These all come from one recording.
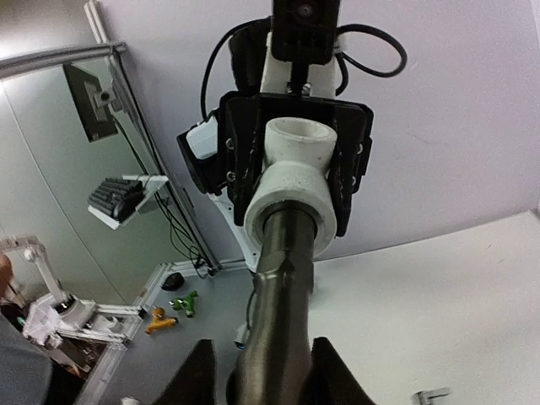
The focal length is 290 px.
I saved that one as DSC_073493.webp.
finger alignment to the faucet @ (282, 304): right 3 millimeters; up 27 millimeters
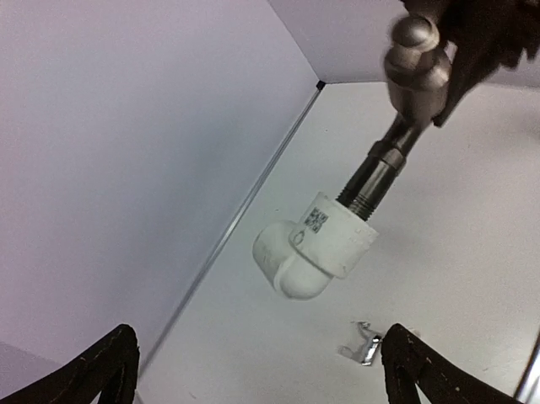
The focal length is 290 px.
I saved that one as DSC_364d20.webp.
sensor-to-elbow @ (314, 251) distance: 122 millimeters
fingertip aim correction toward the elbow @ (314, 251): right 22 millimeters; up 14 millimeters
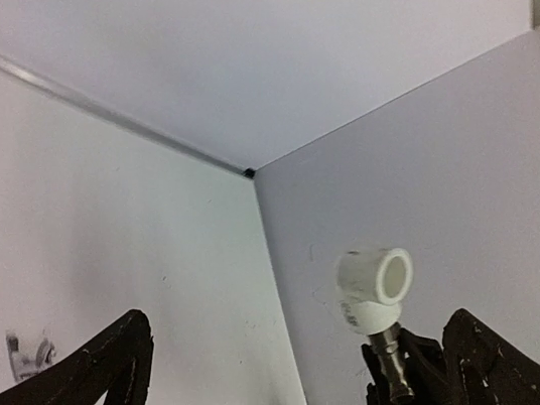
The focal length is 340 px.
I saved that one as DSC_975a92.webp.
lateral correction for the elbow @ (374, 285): right
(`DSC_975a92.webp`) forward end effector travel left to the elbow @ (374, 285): 62 millimeters
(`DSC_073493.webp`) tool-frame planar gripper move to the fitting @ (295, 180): right 11 millimeters; up 44 millimeters
